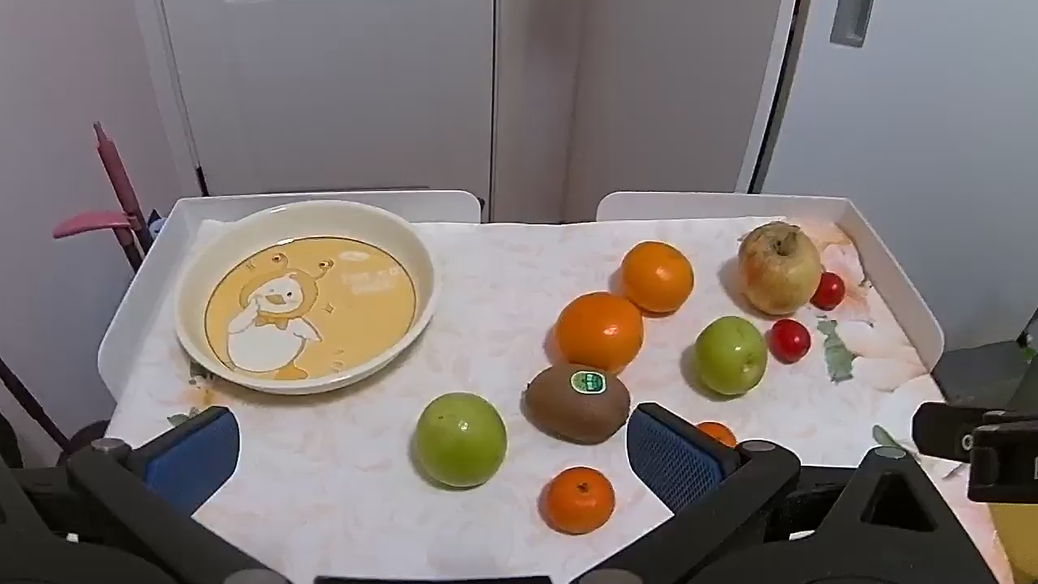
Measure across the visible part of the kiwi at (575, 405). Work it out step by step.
Physical size ~ 4.7 cm
Edges: (566, 440), (585, 368)
Size in pixels = sqrt((585 - 566)**2 + (440 - 368)**2) = 74 px
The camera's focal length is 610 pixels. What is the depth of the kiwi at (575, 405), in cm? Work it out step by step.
Distance from the camera = focal length * physical size / size in pixels = 610 * 4.7 / 74 = 38.7 cm
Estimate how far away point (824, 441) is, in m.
0.349
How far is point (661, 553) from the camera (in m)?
0.066
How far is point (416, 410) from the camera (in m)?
0.393
